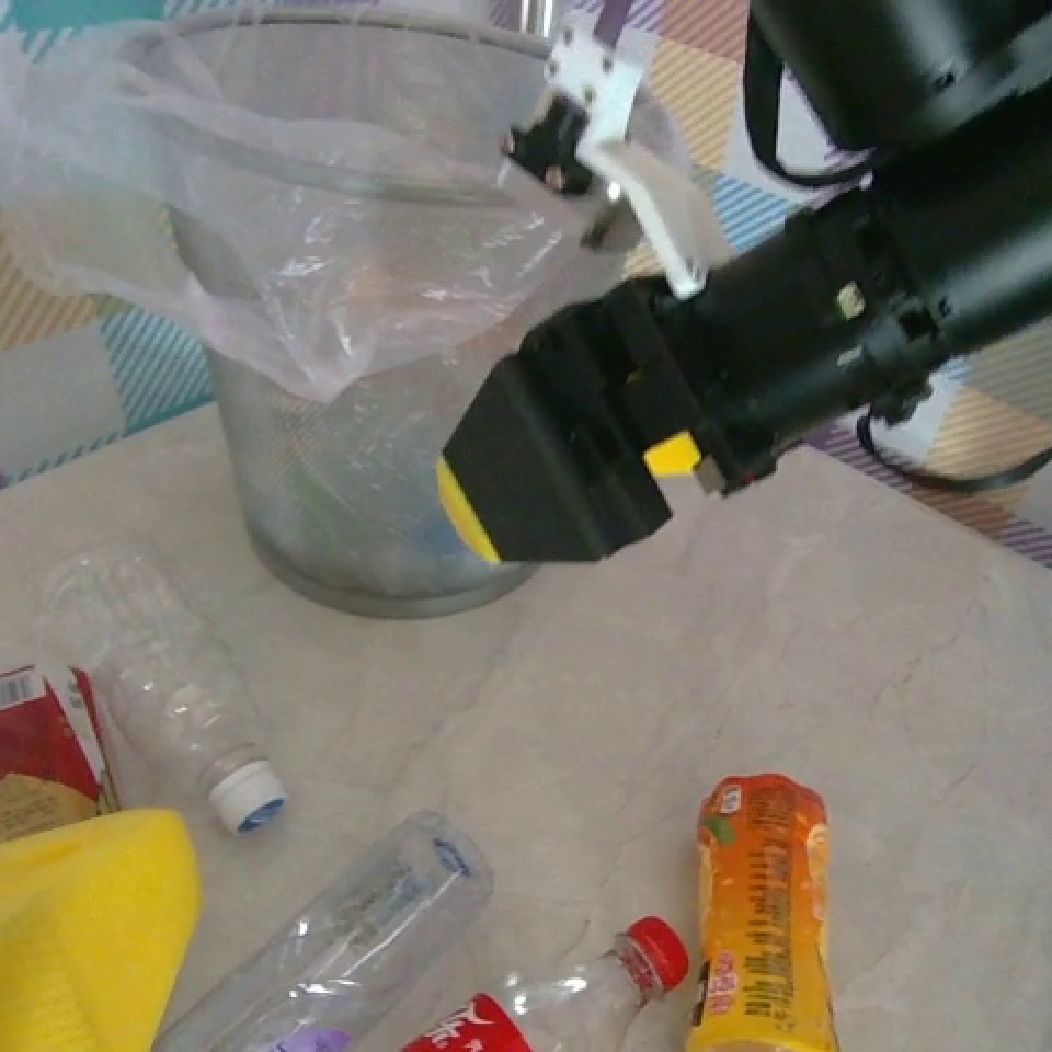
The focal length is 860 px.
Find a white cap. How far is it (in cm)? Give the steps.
Location: (248, 798)
Edge pixels: (233, 772), (264, 822)
Apparent size = √((264 - 233)² + (822 - 772)²) = 59 px
Real size ≈ 2.8 cm
Distance = focal length × real size / apparent size = 860 × 2.8 / 59 = 40.8 cm
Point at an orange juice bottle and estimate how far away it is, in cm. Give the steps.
Location: (765, 844)
Edge pixels: (700, 912), (825, 912)
Apparent size = 825 - 700 = 125 px
Real size ≈ 5.4 cm
Distance = focal length × real size / apparent size = 860 × 5.4 / 125 = 37.2 cm
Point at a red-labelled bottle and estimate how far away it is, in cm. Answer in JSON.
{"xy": [579, 1009], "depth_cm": 37.1}
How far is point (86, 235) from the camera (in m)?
0.361
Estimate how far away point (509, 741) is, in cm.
47.7
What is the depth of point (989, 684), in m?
0.569
